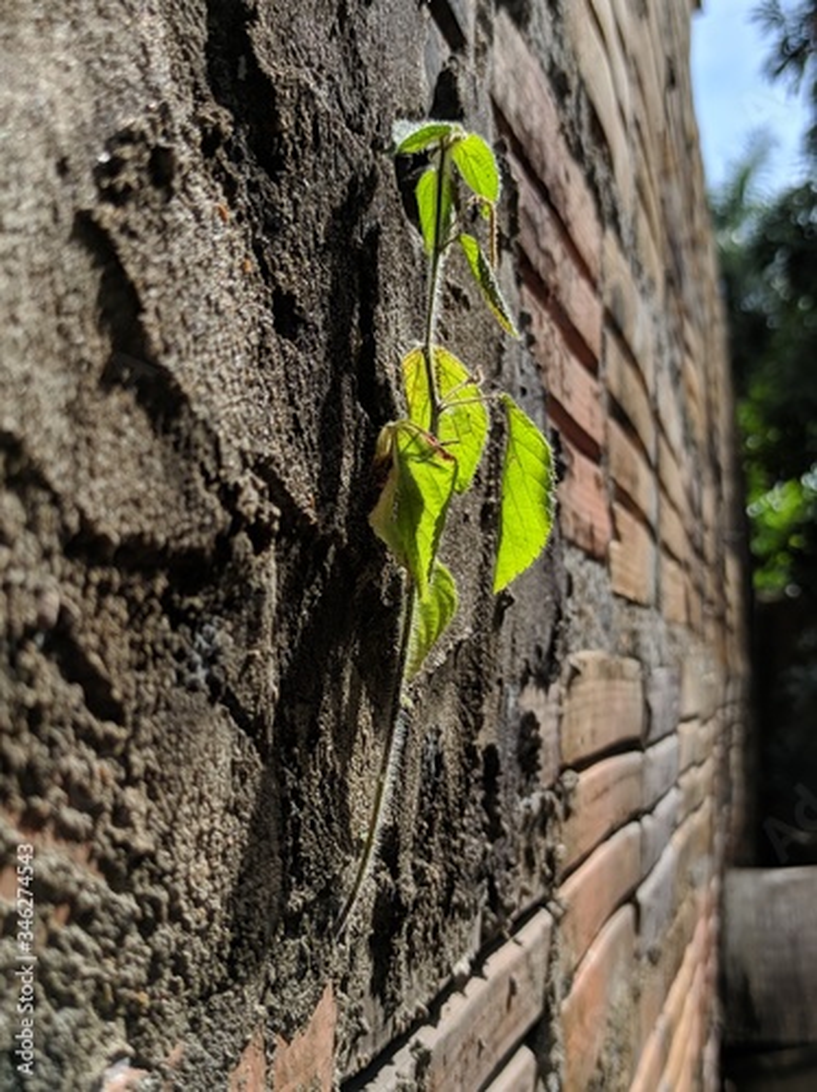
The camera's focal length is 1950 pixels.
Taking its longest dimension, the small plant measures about 187 mm.
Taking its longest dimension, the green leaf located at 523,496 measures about 46 mm.
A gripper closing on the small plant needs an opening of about 38 mm.
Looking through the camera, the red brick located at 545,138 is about 633 mm away.
